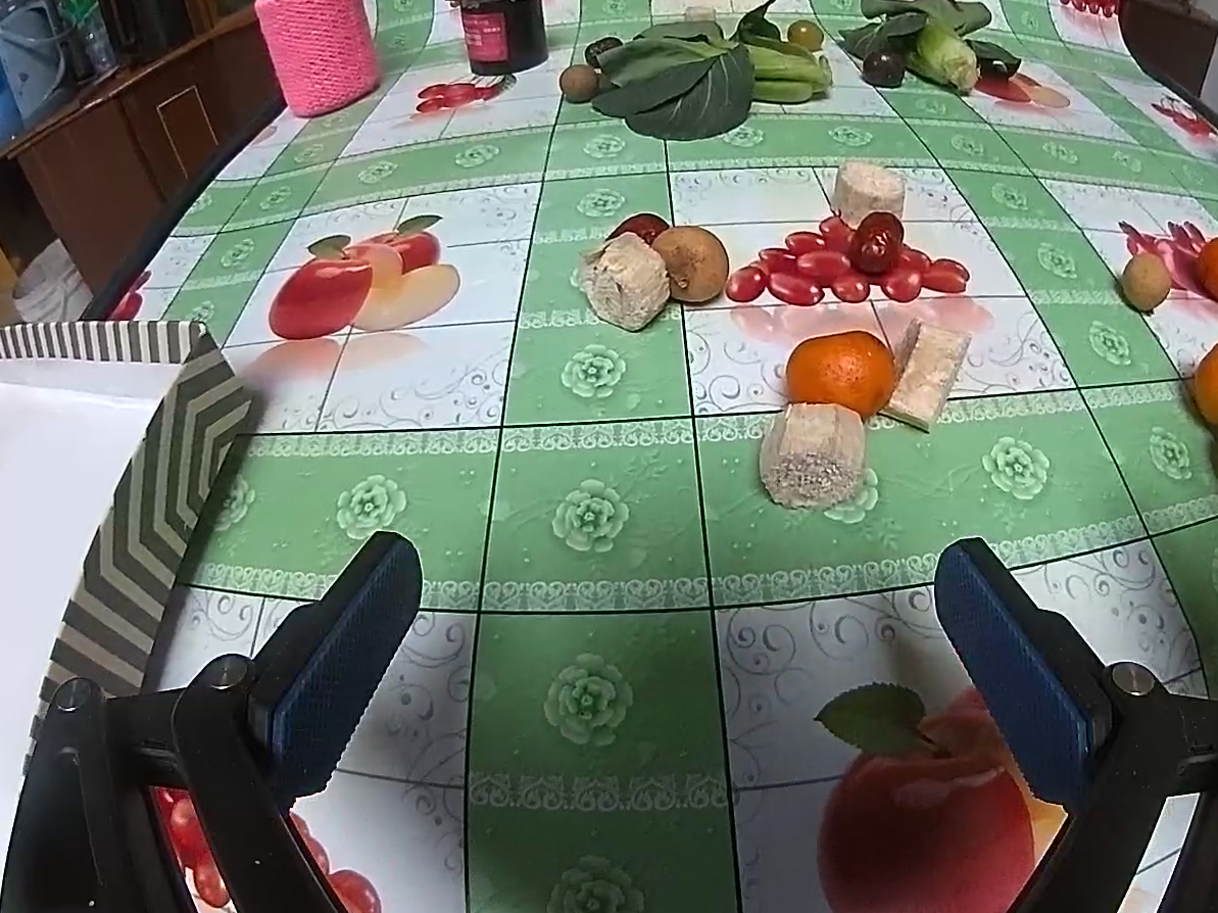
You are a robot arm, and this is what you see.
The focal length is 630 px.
What's the actual width across the brown fruit, in mm? 22 mm
whats closer to the camera the dark jar at pixel (506,25) or the brown fruit the brown fruit
Estimate the distance that separates the pink-sleeved jar at pixel (318,14) and the brown fruit at pixel (692,265). Measure in mm. 340 mm
The red date is how far from the camera, in mm? 222 mm
Depth to the orange, please. Measure in mm. 164 mm
